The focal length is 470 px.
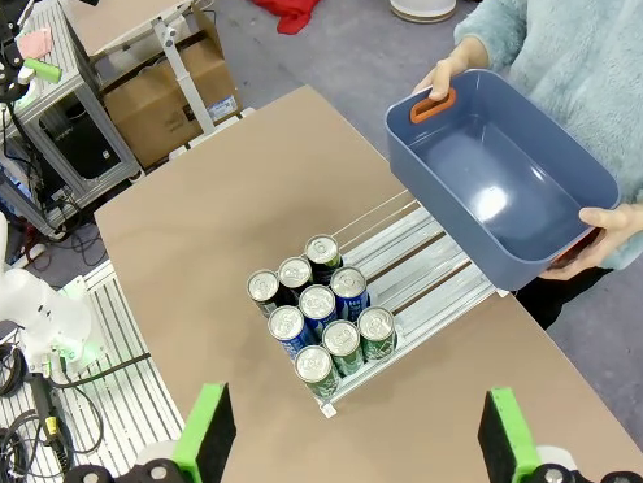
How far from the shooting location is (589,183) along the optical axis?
53.7 centimetres

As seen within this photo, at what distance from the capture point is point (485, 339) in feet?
2.42

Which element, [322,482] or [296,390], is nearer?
[322,482]

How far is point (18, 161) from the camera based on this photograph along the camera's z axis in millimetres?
2034

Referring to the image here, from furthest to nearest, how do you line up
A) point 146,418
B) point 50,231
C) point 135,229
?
point 50,231
point 135,229
point 146,418

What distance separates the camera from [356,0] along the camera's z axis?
2721mm

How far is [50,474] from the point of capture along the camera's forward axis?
840 millimetres

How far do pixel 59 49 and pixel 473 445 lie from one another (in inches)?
83.86

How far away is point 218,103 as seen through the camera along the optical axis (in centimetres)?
221.4

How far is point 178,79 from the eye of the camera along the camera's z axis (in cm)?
191.9

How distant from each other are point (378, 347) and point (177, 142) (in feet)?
6.31

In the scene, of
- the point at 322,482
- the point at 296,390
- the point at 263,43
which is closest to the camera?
the point at 322,482

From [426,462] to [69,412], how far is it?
798 mm

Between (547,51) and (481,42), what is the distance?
0.13 m

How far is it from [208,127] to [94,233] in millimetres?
767

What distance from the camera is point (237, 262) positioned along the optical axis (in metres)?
0.88

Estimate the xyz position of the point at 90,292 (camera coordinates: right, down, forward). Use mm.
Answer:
(-582, 122, 1071)

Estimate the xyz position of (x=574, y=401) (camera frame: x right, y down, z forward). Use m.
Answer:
(0.417, 0.262, 0.659)

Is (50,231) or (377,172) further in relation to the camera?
(50,231)

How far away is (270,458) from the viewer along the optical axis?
694 millimetres

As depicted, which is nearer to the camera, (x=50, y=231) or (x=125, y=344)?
(x=125, y=344)

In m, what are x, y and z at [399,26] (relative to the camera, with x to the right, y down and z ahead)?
(0.442, -1.270, 2.526)

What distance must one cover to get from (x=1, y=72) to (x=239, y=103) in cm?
211.2
